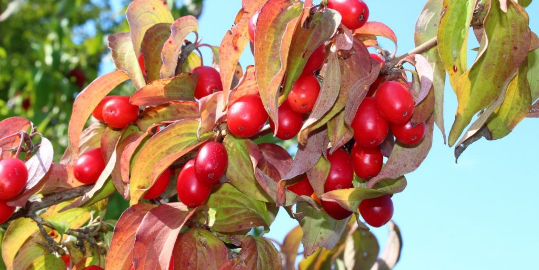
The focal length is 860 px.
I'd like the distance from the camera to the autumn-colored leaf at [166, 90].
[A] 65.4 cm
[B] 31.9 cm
[B] 31.9 cm
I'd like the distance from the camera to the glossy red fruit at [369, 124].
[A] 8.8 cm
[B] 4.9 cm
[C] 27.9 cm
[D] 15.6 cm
[C] 27.9 cm
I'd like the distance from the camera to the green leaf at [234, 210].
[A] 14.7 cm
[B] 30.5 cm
[B] 30.5 cm
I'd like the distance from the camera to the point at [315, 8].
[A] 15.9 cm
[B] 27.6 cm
[B] 27.6 cm
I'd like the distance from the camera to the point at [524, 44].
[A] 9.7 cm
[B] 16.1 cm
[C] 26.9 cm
[C] 26.9 cm
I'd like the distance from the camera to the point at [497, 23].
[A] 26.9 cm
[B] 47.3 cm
[A] 26.9 cm
